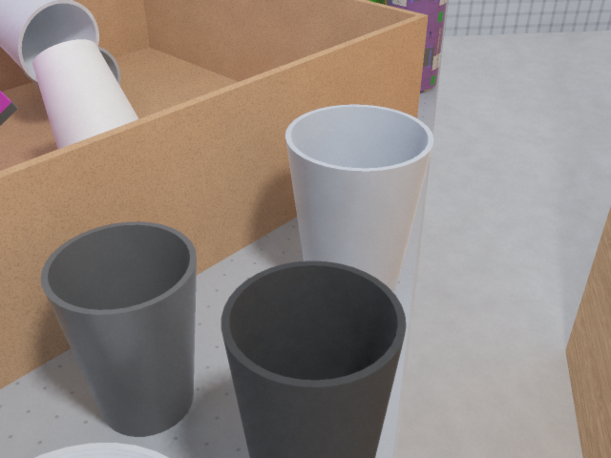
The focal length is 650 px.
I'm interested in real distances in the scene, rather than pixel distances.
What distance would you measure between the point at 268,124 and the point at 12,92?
0.39m

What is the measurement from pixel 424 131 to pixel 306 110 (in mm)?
109

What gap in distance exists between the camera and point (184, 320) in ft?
0.99

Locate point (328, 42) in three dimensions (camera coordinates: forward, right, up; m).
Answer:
(0.601, 0.022, 0.172)

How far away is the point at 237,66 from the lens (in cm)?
70.6

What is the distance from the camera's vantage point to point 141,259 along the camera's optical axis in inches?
13.18

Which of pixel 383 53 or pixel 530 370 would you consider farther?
pixel 530 370

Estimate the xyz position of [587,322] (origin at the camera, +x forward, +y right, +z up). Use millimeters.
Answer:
(1271, 550, -182)

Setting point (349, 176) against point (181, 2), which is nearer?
point (349, 176)

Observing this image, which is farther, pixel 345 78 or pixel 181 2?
pixel 181 2

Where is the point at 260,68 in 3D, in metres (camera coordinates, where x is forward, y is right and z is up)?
(0.682, -0.047, 0.168)

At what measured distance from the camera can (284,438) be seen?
231 millimetres

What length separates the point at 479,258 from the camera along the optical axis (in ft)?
5.56

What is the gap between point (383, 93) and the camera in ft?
1.71

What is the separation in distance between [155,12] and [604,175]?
1.70m

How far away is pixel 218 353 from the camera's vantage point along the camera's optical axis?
0.38m

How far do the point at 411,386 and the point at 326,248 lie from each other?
102.7cm

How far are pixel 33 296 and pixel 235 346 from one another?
175 mm

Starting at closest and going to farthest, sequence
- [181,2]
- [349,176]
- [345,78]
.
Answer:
[349,176] → [345,78] → [181,2]

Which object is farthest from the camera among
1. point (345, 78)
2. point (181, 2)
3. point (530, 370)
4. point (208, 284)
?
point (530, 370)

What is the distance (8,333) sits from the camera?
0.35 metres

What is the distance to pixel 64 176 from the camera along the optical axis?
33.5 cm

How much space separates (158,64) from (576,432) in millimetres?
1020
